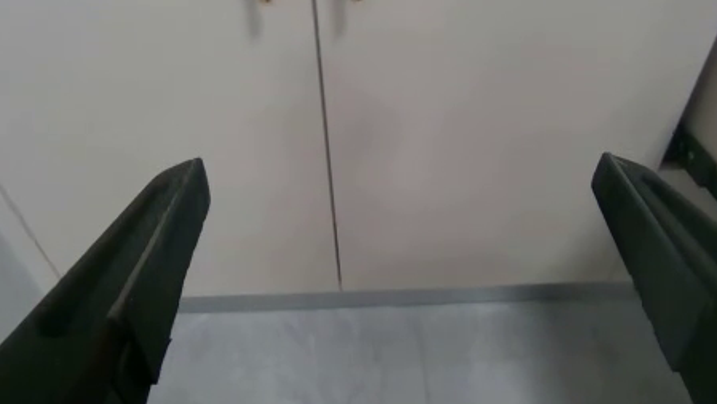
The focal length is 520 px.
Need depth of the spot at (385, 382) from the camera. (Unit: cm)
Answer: 82.2 centimetres
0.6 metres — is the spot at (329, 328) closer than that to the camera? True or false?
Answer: False
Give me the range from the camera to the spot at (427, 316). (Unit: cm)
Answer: 90.6 centimetres
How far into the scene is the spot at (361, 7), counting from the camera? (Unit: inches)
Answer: 19.7 inches
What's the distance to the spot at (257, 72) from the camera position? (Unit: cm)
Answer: 54.3 centimetres
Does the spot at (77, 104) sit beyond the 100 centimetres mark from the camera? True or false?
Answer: False
